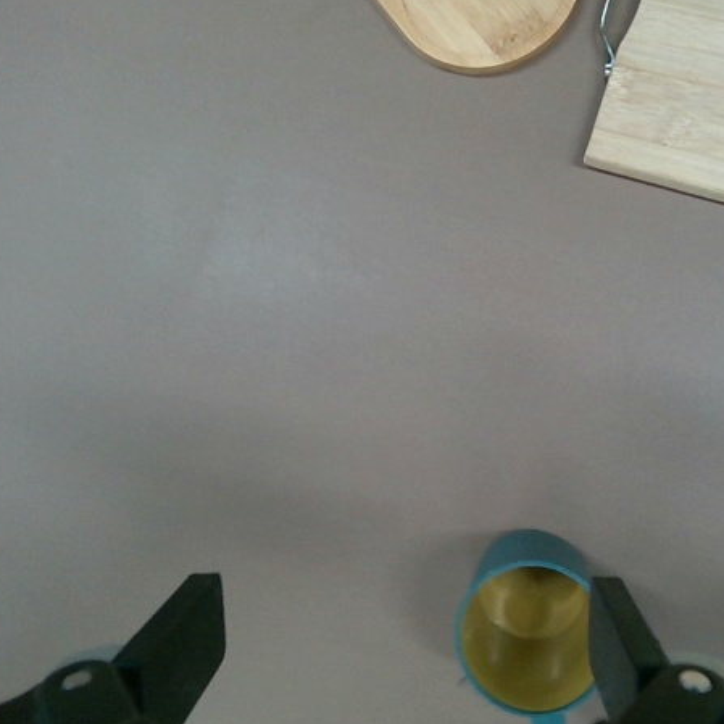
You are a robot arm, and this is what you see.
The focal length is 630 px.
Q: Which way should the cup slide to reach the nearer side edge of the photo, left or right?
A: Right.
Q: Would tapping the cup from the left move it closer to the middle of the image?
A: No.
